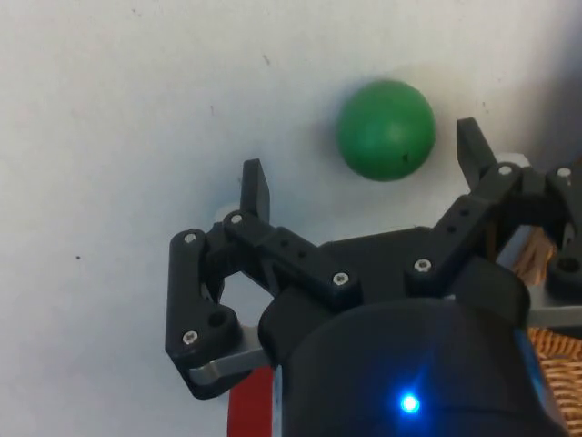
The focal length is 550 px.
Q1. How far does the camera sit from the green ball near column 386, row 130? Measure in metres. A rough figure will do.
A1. The depth of the green ball near column 386, row 130 is 0.23 m.

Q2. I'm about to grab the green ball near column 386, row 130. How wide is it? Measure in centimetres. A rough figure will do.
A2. The green ball near column 386, row 130 has a width of 4 cm.

